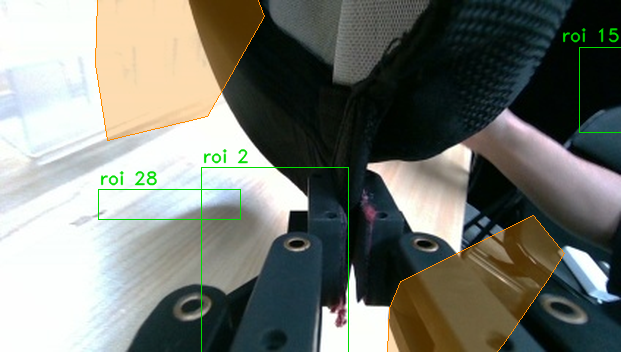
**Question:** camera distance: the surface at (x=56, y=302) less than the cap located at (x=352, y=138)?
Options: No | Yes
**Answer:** No

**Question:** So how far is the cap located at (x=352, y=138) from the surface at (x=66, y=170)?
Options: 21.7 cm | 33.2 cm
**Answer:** 21.7 cm

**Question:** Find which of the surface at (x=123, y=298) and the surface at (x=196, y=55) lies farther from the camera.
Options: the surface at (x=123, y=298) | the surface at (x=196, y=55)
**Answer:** the surface at (x=196, y=55)

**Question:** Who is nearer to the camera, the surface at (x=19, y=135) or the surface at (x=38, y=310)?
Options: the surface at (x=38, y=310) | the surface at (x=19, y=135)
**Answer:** the surface at (x=38, y=310)

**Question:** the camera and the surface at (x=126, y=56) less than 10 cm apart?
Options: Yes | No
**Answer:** No

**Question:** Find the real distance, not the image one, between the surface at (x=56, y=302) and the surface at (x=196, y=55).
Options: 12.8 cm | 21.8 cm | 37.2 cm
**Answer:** 21.8 cm

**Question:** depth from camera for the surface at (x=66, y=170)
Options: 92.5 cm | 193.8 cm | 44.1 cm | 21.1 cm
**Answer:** 21.1 cm

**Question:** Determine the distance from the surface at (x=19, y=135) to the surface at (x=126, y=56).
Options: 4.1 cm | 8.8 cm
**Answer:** 8.8 cm

